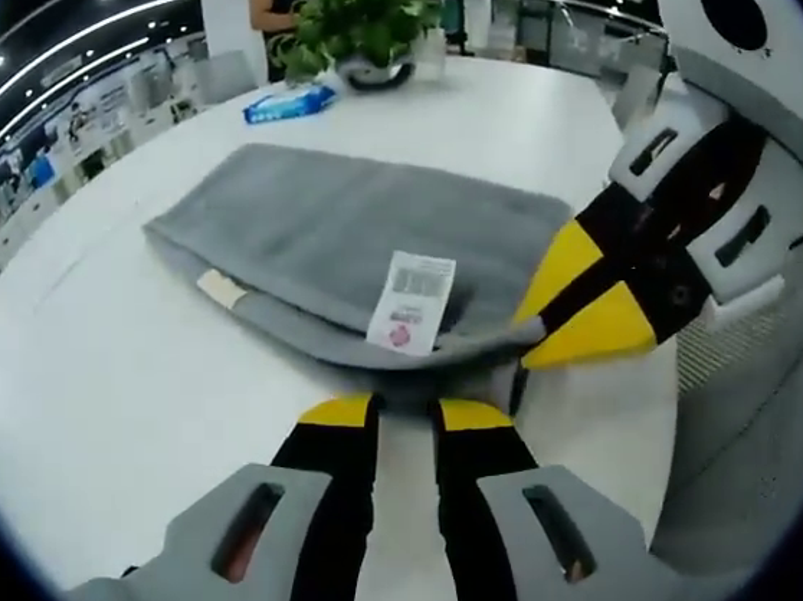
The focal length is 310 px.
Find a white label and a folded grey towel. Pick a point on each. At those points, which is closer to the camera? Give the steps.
White label: pixel (412, 304), depth ≈ 14.2 cm
Folded grey towel: pixel (346, 229), depth ≈ 19.7 cm
Compare the depths: 14.2 < 19.7
Closer to the camera: white label
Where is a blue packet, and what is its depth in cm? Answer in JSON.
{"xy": [291, 104], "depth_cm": 47.9}
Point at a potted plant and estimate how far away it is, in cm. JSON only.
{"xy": [359, 20], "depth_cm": 44.8}
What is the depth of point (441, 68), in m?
0.61
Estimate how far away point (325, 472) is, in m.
0.06
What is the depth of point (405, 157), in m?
0.31
